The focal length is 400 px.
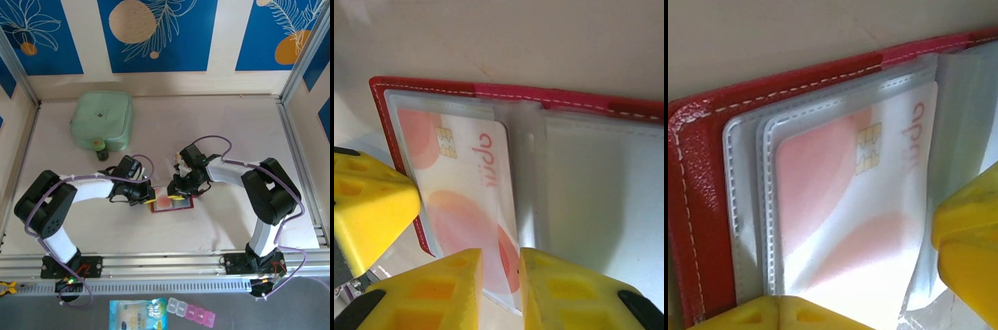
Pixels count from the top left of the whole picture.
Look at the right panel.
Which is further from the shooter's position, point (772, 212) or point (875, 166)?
point (875, 166)

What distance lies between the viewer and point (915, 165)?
0.398ft

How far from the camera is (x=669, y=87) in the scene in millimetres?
64

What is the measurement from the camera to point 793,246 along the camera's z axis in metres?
0.09

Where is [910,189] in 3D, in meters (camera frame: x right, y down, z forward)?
(0.022, 0.007, 0.123)

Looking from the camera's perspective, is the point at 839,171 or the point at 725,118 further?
the point at 839,171

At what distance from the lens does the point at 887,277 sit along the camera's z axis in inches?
5.17

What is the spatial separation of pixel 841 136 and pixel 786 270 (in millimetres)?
33

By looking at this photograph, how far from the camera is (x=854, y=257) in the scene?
0.369 feet

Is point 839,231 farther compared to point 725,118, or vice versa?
point 839,231

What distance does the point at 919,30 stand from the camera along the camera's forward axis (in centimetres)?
11.3

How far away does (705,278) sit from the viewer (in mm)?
76

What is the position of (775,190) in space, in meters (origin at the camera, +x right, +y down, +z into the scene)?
(-0.012, 0.005, 0.080)

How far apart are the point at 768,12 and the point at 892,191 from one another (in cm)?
6.2

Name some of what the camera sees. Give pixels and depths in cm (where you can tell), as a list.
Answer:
- clear pocket leaf (966,117)
- pale credit card (844,199): 9.9 cm
- red card holder (690,209): 6.9 cm

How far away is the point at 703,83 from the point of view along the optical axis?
2.72 inches

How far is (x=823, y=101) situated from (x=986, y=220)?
0.219 feet
